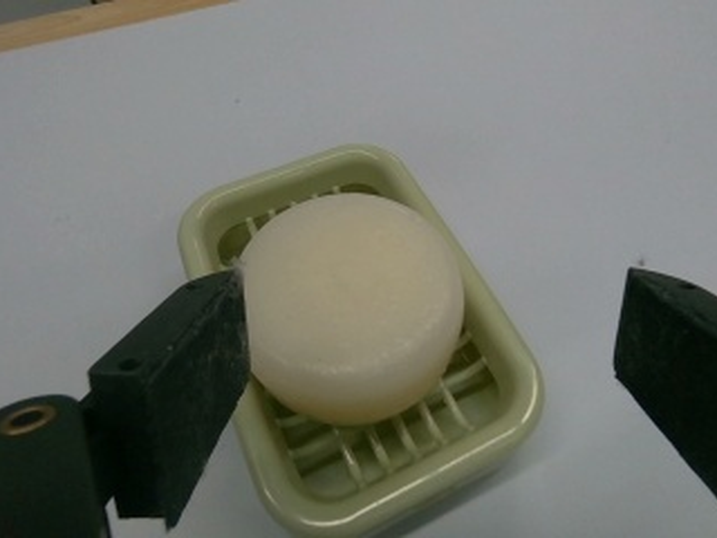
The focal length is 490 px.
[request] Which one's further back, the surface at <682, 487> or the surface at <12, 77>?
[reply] It would be the surface at <12, 77>.
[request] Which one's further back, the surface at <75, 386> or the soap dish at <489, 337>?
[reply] It would be the surface at <75, 386>.
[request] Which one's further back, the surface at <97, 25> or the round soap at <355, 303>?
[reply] It would be the surface at <97, 25>.
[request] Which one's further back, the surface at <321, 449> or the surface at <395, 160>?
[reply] It would be the surface at <395, 160>.
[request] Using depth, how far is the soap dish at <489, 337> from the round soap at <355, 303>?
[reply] My estimate is 1.7 in.
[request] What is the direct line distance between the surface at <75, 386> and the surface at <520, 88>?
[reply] Best guess: 9.4 in.
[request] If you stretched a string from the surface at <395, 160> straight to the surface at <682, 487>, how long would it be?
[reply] ~5.7 in
